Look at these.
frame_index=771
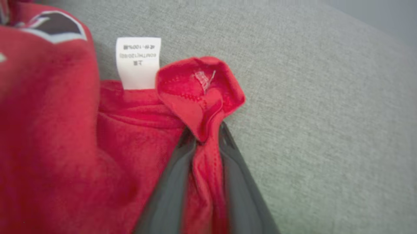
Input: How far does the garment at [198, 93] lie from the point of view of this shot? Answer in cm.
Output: 9.6 centimetres
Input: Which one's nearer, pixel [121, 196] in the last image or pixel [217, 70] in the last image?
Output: pixel [121, 196] in the last image
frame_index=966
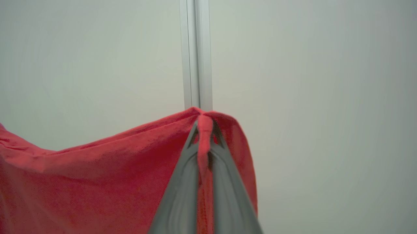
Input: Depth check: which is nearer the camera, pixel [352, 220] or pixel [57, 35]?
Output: pixel [352, 220]
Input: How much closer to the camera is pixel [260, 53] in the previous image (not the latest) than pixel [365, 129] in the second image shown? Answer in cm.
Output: 18.2 centimetres
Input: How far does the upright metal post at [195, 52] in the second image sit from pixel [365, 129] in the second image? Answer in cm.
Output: 39.5 centimetres
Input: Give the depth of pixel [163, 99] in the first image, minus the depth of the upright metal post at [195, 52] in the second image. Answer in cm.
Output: -29.9 centimetres
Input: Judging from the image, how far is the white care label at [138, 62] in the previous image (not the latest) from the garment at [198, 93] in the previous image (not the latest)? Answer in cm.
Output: 3.7 centimetres
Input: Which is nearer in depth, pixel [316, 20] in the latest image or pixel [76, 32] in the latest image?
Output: pixel [316, 20] in the latest image
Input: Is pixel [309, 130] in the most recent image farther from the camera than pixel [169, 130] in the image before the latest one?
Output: yes
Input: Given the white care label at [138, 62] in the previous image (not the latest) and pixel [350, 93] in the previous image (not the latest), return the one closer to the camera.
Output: the white care label at [138, 62] in the previous image (not the latest)
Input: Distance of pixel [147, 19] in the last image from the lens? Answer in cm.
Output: 40.9 centimetres
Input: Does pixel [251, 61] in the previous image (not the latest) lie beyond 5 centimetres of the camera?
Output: yes
